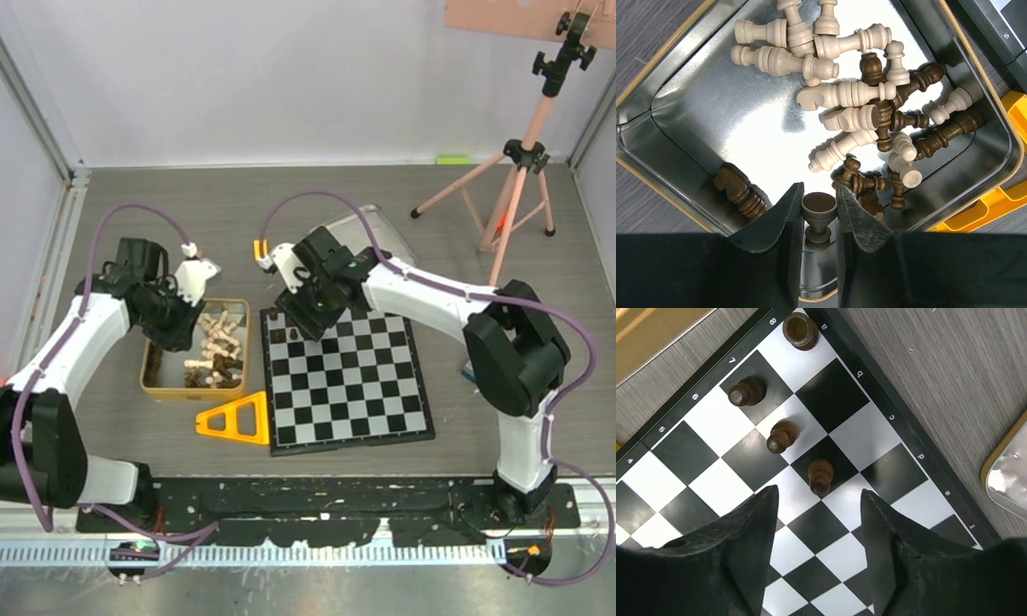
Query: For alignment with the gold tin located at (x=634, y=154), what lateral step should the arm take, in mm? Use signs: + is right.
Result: -108
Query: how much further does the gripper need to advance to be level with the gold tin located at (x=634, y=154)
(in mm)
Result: 23
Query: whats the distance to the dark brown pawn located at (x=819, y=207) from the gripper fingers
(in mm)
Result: 31
